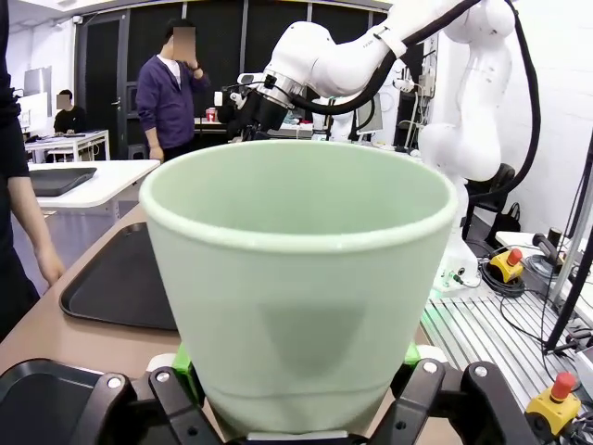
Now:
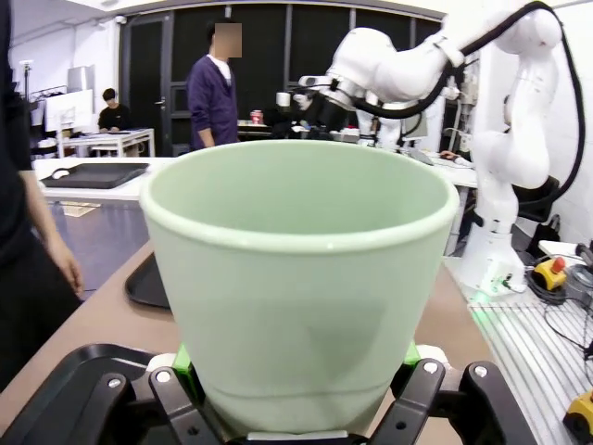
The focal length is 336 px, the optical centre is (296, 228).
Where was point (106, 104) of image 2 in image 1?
[61, 106]
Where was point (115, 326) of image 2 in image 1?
[51, 341]
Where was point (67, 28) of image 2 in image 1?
[24, 29]
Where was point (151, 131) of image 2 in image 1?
[106, 132]
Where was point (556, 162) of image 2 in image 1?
[510, 151]
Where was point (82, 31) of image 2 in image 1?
[39, 33]
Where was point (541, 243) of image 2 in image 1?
[498, 234]
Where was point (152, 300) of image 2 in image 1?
[86, 313]
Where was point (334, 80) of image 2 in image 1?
[268, 77]
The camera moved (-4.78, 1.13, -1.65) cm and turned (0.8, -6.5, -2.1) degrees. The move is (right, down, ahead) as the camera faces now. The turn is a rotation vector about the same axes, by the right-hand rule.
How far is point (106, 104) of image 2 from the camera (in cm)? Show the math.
Match in image 1: (61, 106)
Lens distortion: too large to triangulate
Estimated depth ~ 384.0 cm
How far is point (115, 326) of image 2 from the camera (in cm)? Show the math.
Match in image 1: (51, 341)
Lens distortion: too large to triangulate
Estimated depth ~ 39.4 cm
